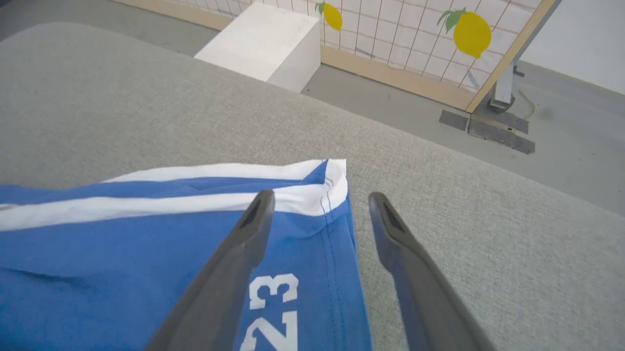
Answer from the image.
<question>Is the separation between the spot at <541, 223> and the camera under 10 centimeters?
[a] No [b] Yes</question>
<answer>[a] No</answer>
<question>For this image, determine the depth of the spot at <563, 45>.
[a] 56.8 centimeters [b] 27.0 centimeters</question>
<answer>[a] 56.8 centimeters</answer>
<question>Is the spot at <104, 110> at less than 40 centimeters from the camera?
[a] Yes [b] No</question>
<answer>[a] Yes</answer>
